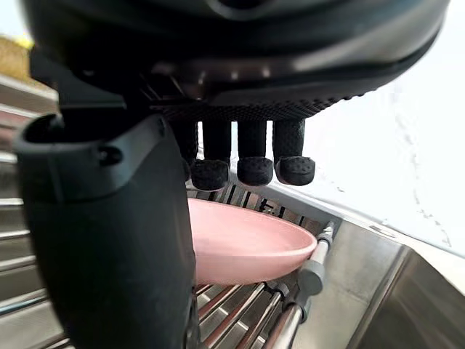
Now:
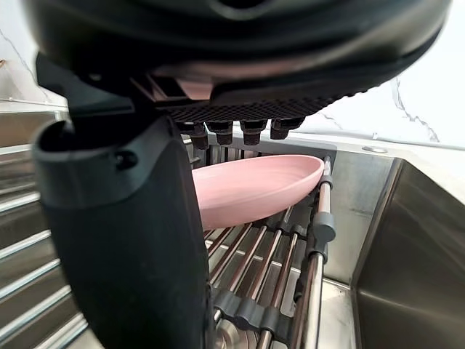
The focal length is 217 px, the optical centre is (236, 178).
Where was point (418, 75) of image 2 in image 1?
[438, 171]
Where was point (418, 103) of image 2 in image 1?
[435, 199]
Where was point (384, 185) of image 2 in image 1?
[387, 272]
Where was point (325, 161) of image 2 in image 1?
[328, 227]
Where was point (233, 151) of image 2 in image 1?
[238, 191]
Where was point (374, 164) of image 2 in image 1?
[379, 246]
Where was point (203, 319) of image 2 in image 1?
on the gripper
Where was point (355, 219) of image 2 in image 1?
[349, 303]
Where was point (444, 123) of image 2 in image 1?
[459, 226]
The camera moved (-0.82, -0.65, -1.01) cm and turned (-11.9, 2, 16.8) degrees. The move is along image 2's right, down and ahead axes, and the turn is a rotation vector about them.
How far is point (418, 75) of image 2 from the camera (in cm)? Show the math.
Same point in image 1: (438, 171)
Lens distortion: small
With the camera's turn undone = (438, 171) rotated by (11.9, -2, -16.8) degrees = (418, 67)
Shift in y = 67 - 75 = -8 px, too small to triangulate
Depth ≈ 35.4 cm
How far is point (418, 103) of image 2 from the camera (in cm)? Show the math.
Same point in image 1: (435, 199)
Lens distortion: small
With the camera's turn undone = (435, 199) rotated by (11.9, -2, -16.8) degrees = (418, 97)
Shift in y = 97 - 103 = -6 px, too small to triangulate
Depth ≈ 36.4 cm
